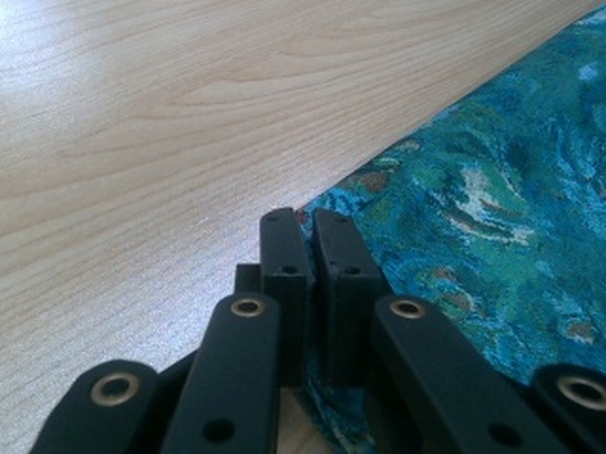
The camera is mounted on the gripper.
What's the depth to point (165, 127)? A rough figure will do.
13 cm
Tell me the distance from the camera to point (391, 379). A rough figure will do.
7 cm
Need depth of point (351, 114) from the camera. A rough figure will do.
15 cm
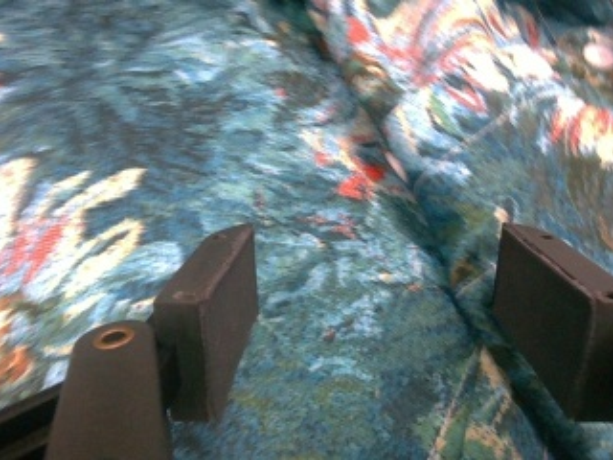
What's the depth to point (39, 154)? A rough figure will do.
13 cm
Tell me the distance from the camera to point (96, 240). A rough figure will do.
11 cm
Need depth of point (123, 252) from the camera. A rough figure will do.
11 cm
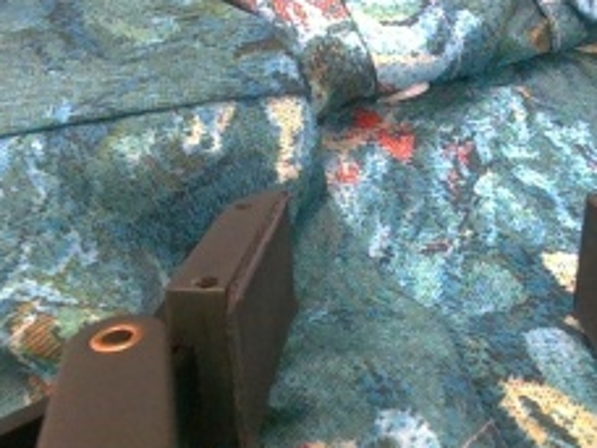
What's the depth to point (72, 106)? A rough figure will do.
10 cm
Tell me the distance from the camera to point (205, 192). A rough figure will do.
10 cm
Need depth of point (509, 9) from the camera. A rough figure will do.
12 cm
